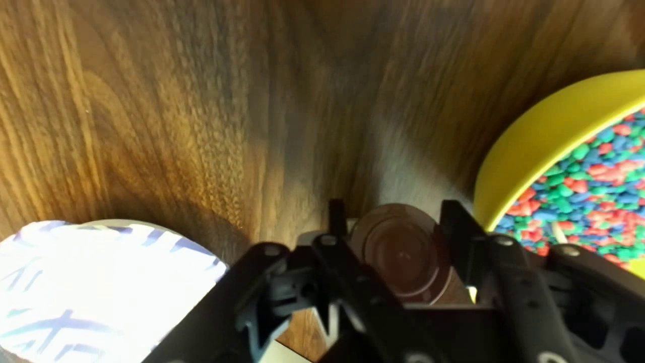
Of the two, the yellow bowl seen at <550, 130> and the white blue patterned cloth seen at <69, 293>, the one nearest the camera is the yellow bowl.
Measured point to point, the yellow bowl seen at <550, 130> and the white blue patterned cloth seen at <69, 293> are 28 cm apart.
